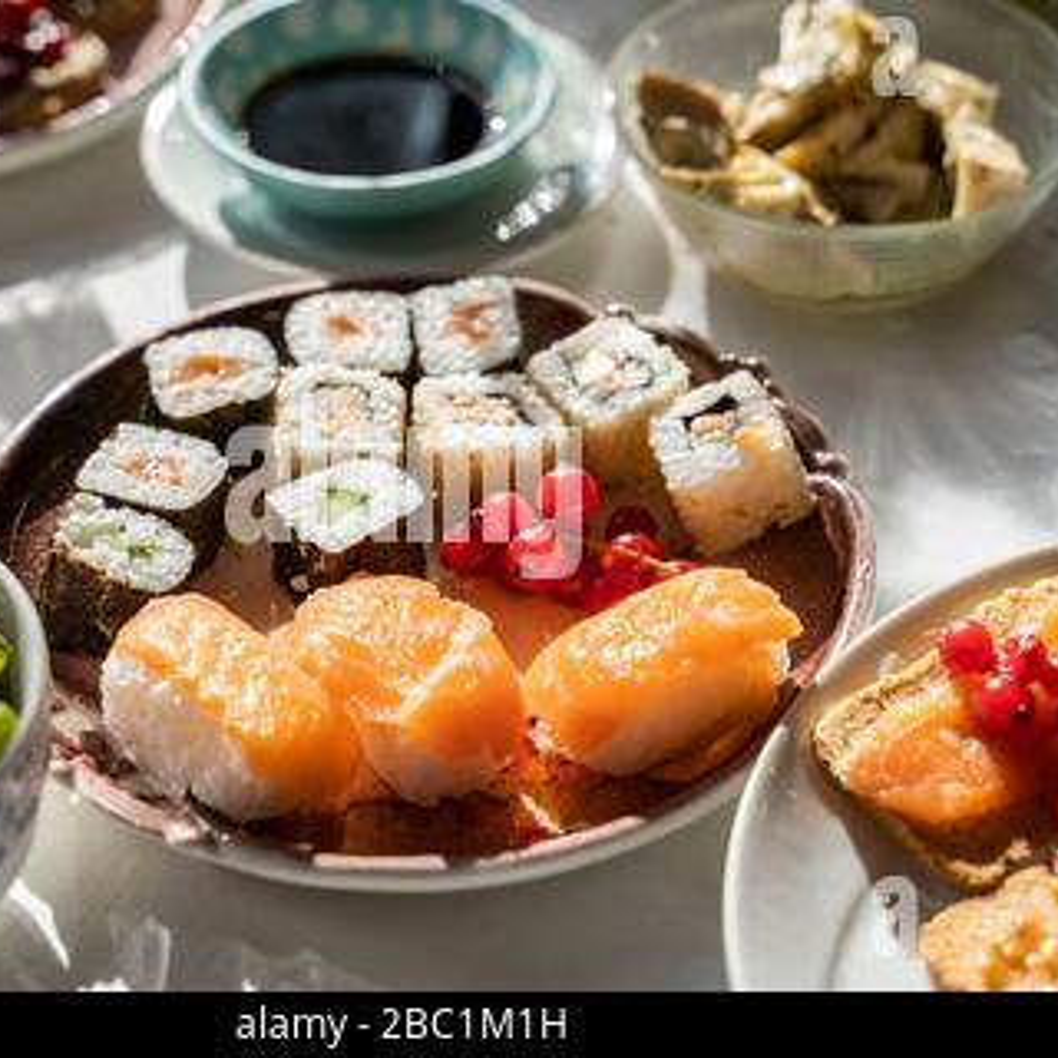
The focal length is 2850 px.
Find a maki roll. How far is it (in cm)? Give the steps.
Position in the image: (729, 464)
Edge pixels: (705, 388), (755, 537)
Apparent span = sqrt((755 - 705)^2 + (537 - 388)^2) = 157 px
True span: about 3.8 cm
Distance = focal length * true span / apparent span = 2850 * 3.8 / 157 = 69.0 cm
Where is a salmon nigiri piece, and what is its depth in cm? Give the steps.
Position in the image: (662, 672)
Edge pixels: (540, 722), (795, 616)
Apparent span = sqrt((795 - 540)^2 + (722 - 616)^2) = 276 px
True span: about 6.1 cm
Distance = focal length * true span / apparent span = 2850 * 6.1 / 276 = 63.0 cm
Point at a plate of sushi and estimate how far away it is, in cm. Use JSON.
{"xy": [421, 580], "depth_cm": 68.4}
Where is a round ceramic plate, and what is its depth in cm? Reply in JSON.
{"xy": [520, 619], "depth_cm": 68.8}
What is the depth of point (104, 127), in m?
0.847
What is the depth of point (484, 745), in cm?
62.5
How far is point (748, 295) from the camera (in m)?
0.802
